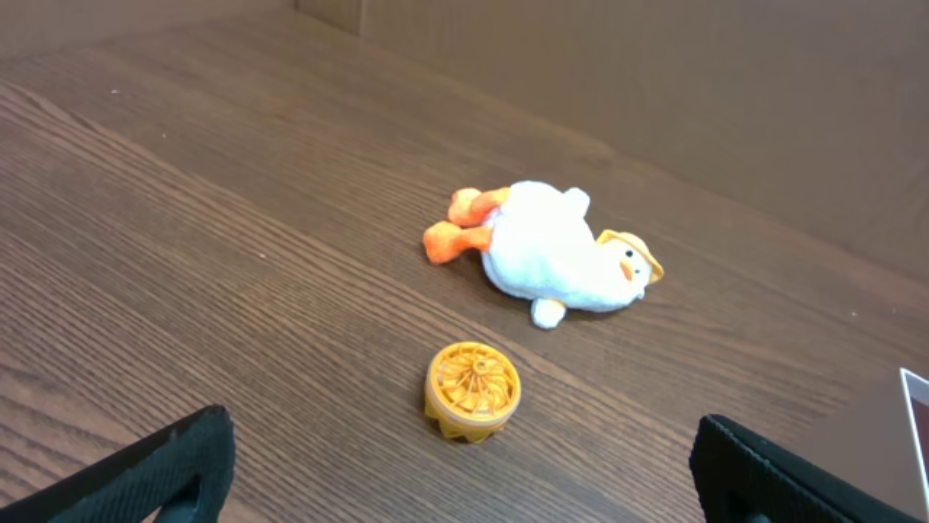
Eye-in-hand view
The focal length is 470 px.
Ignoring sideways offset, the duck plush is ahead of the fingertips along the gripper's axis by 205 mm.
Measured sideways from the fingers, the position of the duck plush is 59 mm to the right.
